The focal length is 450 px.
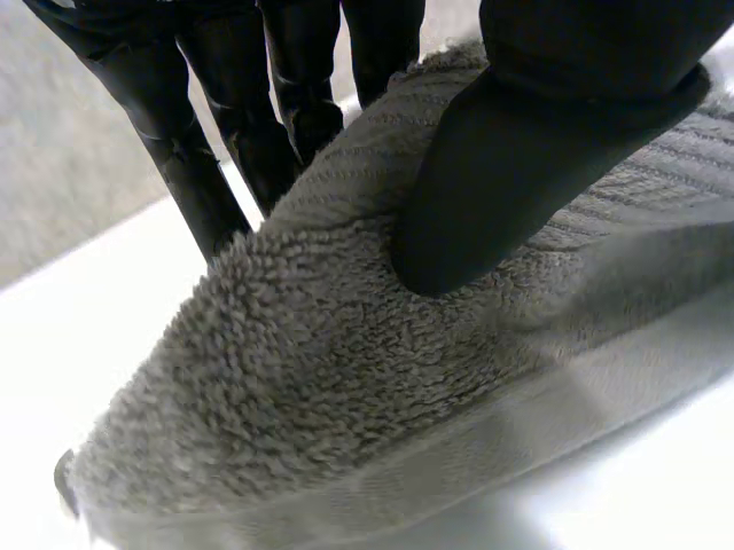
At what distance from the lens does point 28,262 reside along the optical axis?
616 mm

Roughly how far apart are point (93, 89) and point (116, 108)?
0.033m

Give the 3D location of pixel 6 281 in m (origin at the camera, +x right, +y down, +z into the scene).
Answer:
(-0.494, 0.003, 0.608)

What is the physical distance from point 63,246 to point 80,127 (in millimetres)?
167

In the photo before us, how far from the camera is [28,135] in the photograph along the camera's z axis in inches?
22.73

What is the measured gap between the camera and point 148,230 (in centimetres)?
60.6

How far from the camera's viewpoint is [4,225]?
59.2 cm

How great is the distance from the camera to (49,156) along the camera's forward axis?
1.953 ft

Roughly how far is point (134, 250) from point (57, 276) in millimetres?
114

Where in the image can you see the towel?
(322, 401)

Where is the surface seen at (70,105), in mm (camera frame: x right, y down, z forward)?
(-394, -230, 591)

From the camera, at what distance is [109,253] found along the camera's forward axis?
1.943 ft

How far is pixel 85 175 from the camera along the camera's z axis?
621 millimetres

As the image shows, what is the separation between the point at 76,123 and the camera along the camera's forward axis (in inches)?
23.59

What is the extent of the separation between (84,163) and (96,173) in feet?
0.064
